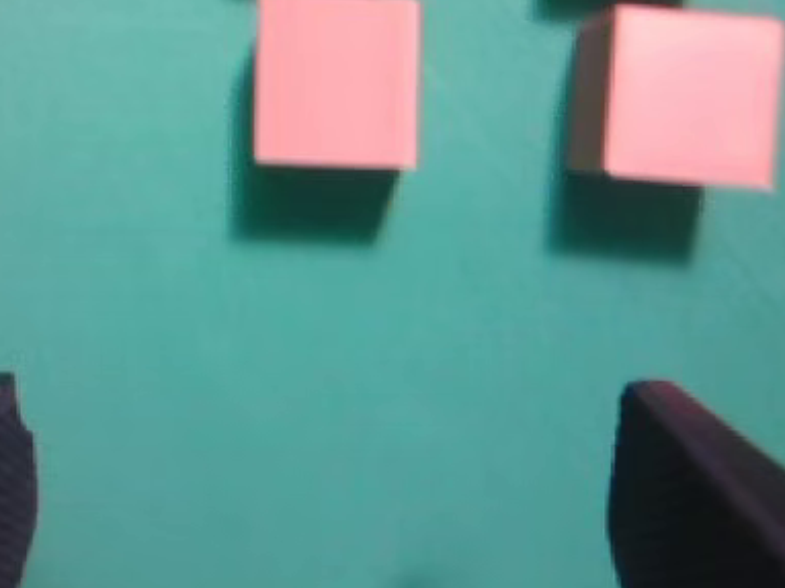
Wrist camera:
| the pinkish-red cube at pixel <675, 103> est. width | 38 mm |
